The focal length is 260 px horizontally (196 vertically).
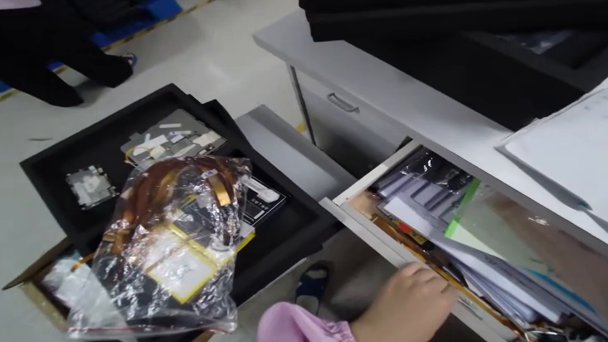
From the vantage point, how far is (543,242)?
0.358 metres

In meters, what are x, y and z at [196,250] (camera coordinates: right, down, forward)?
(-0.141, 0.138, 0.373)

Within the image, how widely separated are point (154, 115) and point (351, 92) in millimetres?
351

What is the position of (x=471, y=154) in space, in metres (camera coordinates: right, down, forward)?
(0.218, -0.028, 0.327)

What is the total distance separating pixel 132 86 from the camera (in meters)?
1.489

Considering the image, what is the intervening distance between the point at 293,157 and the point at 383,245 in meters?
0.267

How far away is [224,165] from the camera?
1.263ft

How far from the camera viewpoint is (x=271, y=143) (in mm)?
542

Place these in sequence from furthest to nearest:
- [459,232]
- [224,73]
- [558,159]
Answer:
[224,73]
[459,232]
[558,159]

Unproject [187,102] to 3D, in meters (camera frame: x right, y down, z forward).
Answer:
(-0.207, -0.161, 0.473)

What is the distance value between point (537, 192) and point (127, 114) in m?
0.643

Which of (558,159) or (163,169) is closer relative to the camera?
(558,159)

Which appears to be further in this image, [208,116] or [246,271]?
[208,116]

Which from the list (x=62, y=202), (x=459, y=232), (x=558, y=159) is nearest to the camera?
(x=558, y=159)

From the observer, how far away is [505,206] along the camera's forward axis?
0.373m

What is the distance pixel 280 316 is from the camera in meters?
0.309

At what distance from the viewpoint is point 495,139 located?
32.7 centimetres

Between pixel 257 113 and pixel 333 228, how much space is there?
0.373 m

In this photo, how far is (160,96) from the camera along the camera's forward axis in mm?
474

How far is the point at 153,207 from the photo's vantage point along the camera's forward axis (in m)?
0.406

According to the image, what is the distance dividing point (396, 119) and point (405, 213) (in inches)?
8.16

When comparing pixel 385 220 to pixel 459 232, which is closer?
pixel 459 232

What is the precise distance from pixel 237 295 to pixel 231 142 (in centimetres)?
28.6
